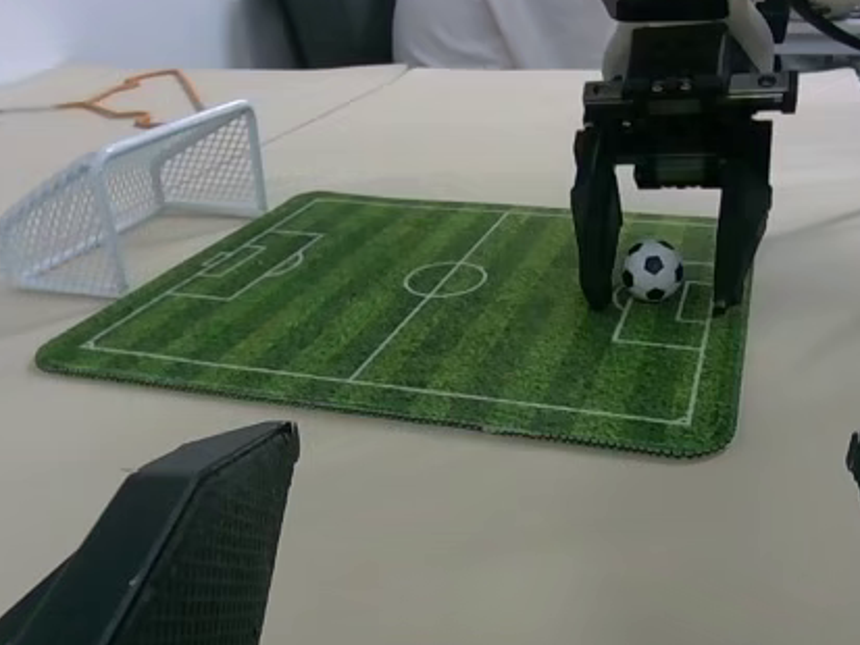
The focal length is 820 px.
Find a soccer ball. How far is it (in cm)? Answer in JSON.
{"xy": [652, 267], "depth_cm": 30.8}
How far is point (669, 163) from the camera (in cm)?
30.4
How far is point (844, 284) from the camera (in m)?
0.314
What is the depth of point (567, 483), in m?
0.213
